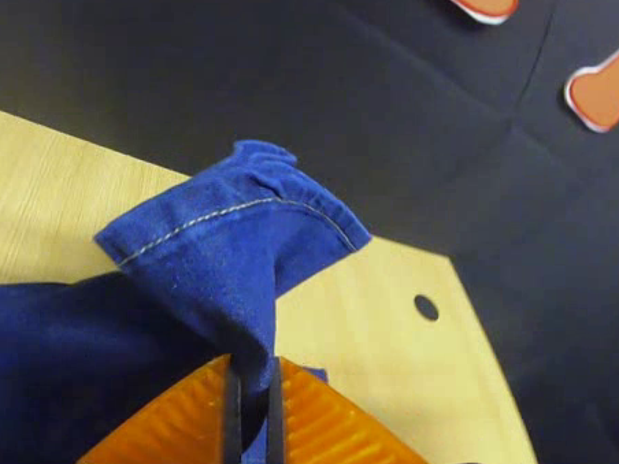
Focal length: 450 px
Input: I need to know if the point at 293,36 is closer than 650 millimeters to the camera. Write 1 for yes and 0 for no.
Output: 1
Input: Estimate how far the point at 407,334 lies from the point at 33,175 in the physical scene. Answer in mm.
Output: 578
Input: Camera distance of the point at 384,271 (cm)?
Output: 71.1
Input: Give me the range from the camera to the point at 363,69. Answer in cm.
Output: 44.2
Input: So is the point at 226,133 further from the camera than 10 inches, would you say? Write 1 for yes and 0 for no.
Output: 1
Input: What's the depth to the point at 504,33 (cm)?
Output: 40.3
